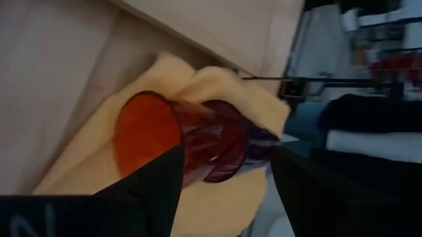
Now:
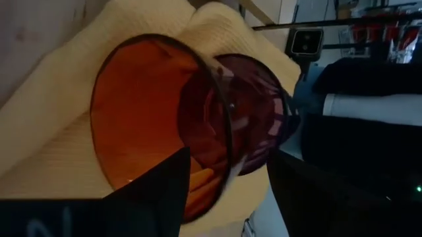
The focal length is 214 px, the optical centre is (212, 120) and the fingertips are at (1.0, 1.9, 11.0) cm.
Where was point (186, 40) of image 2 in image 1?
[185, 92]
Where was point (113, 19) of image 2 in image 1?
[142, 81]
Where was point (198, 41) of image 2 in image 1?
[194, 92]
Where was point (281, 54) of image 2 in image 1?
[272, 97]
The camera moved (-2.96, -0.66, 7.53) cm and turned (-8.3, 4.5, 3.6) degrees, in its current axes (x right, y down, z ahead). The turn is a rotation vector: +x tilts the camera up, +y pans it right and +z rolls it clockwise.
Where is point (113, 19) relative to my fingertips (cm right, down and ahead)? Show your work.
Same point in image 1: (142, 81)
Lens distortion: small
Without the rotation = (142, 81) rotated by (8.3, -4.5, -3.6) degrees = (116, 52)
Disparity in y = 52 - 19 = 33 px
Pixels from centre = 52 - 120 = -68 px
Depth = (focal length * move down - pixels from centre * move ahead) / disparity = (214 * (-0.66) - (-68) * 7.53) / 33 = (-141.24 - (-512.04)) / 33 = 370.8 / 33 = 11.2 cm
Right of the camera ≈ -5.3 cm
Down from the camera ≈ -5.4 cm
Offset = (right, down, depth) - fingertips = (-5.3, -5.4, 11.2) - (1.0, 1.9, 11.0) = (-6.3, -7.3, 0.2) cm
Would closing now pinch that exact spot? no
